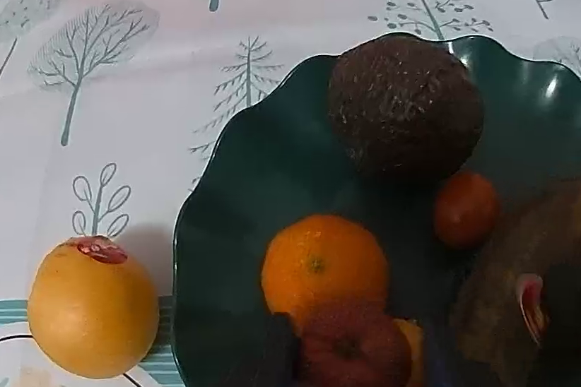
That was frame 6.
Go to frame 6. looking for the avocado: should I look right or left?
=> right
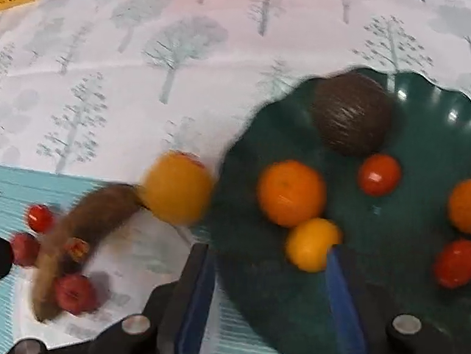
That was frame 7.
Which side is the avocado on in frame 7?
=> right
